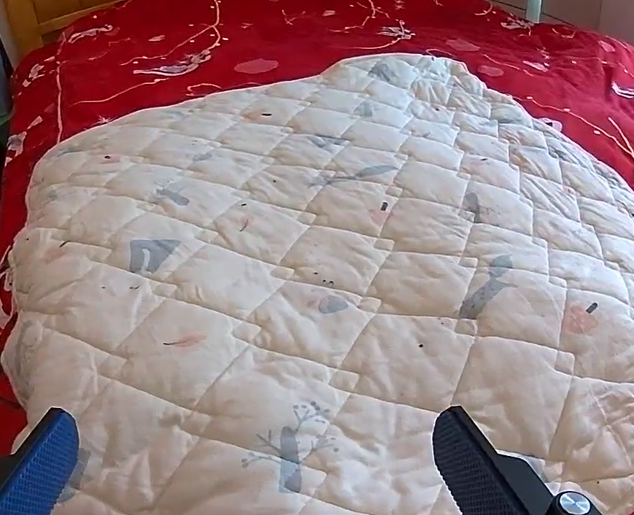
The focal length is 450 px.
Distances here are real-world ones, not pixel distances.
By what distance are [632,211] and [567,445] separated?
0.373 metres

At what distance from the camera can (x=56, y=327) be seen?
29.7 centimetres

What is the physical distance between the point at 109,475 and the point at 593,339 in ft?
1.114

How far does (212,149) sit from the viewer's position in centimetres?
52.6

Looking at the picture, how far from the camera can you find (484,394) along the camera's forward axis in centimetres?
26.3

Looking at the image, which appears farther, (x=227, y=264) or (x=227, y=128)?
(x=227, y=128)

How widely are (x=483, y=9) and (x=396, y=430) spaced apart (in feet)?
5.077

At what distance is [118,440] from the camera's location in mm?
236

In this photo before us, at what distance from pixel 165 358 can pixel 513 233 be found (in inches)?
12.89

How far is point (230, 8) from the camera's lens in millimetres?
1297

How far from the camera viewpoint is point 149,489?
21.7cm

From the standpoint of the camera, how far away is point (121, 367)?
10.68 inches

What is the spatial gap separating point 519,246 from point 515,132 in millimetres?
301

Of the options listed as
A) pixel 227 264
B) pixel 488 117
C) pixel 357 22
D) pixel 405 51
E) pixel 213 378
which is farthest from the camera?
pixel 357 22

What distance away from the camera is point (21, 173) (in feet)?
2.217

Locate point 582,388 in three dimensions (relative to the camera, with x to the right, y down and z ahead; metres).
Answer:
(0.184, 0.084, 0.258)

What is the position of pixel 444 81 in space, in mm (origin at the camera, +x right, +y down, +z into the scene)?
(239, -319, 753)

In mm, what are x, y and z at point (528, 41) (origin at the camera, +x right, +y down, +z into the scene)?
(650, -643, 1125)

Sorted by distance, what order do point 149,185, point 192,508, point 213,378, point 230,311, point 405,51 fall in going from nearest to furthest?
point 192,508
point 213,378
point 230,311
point 149,185
point 405,51

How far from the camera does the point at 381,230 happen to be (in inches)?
16.16

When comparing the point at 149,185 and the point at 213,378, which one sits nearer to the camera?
the point at 213,378

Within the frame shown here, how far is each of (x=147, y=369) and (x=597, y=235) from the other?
0.445 meters

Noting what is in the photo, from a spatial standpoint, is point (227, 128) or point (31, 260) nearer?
point (31, 260)
